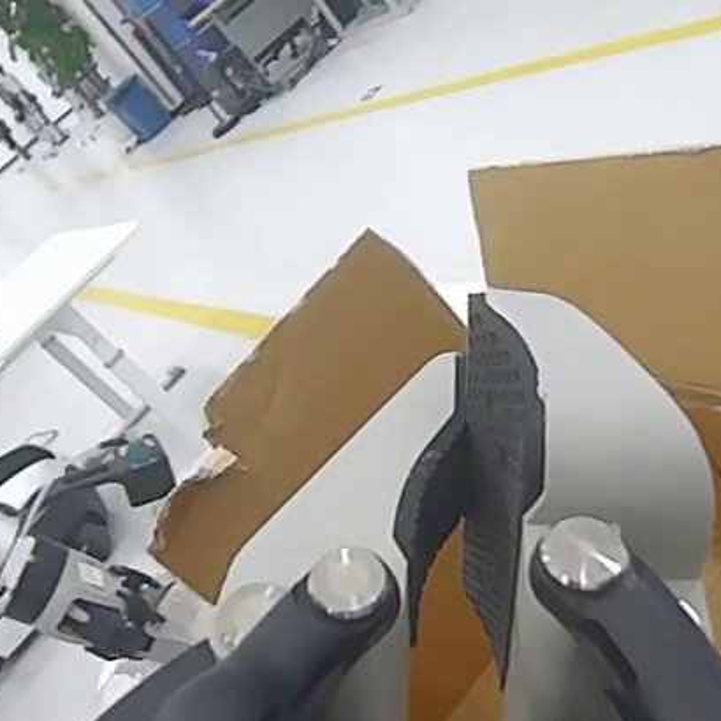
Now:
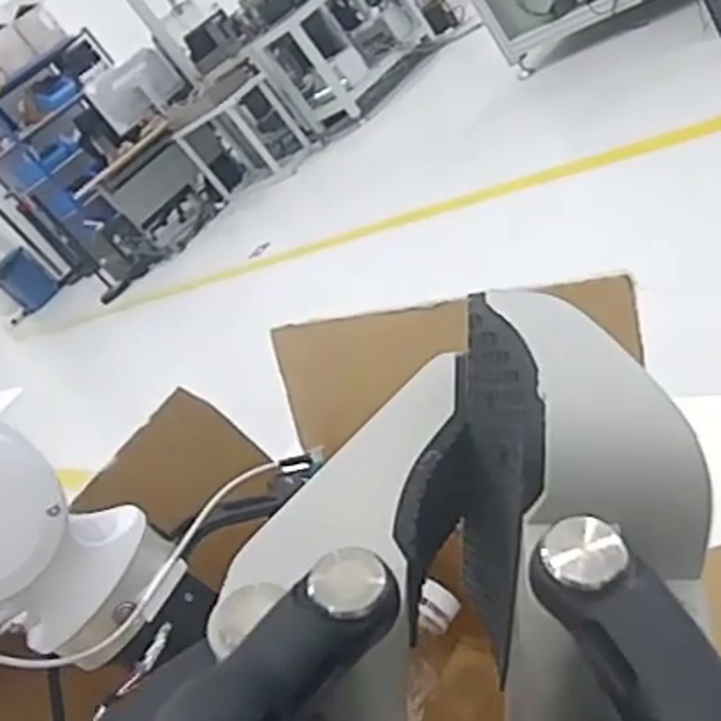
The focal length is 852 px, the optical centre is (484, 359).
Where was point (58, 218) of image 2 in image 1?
[173, 46]
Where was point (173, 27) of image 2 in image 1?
out of view
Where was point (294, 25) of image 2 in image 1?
out of view
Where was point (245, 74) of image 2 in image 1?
out of view
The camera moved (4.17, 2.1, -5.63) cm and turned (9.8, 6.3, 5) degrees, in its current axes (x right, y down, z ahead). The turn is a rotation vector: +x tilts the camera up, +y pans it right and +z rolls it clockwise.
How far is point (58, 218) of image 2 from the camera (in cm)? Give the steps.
Same point in image 1: (173, 46)
Lens distortion: small
Without the rotation = (173, 46) rotated by (-9.8, -6.3, -5) degrees = (58, 224)
Disparity in y = 224 - 218 = 6 px, too small to triangulate
Depth ≈ 570.1 cm
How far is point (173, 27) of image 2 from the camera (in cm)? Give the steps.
Same point in image 1: out of view, so can't triangulate
Depth ≈ 586.3 cm
